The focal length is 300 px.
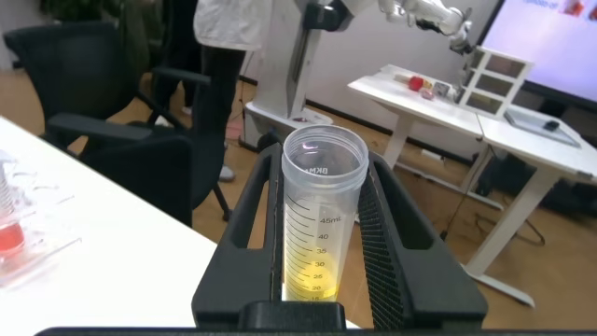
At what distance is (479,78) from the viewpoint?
1.49 m

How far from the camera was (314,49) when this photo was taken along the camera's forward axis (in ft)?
6.27

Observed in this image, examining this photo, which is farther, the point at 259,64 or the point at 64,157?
the point at 259,64

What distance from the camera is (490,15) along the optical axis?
83.54 inches

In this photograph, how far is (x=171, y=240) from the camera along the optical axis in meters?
0.39

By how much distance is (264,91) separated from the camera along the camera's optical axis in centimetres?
198.9

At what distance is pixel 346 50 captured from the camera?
292.8 cm

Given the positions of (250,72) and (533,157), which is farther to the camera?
(250,72)

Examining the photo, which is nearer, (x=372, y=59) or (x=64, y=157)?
(x=64, y=157)

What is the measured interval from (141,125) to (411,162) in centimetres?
213.3

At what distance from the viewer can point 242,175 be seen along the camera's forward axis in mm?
1832

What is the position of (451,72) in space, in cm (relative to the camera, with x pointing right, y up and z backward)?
(137.6, 86.9, -265.2)

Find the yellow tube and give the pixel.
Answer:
[320,224]

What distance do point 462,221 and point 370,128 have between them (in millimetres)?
1467

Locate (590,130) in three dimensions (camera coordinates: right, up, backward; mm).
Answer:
(2194, 303, -2230)

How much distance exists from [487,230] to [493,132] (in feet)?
3.15

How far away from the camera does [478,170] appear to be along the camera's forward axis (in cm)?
219.3

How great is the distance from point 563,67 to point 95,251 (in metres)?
2.79
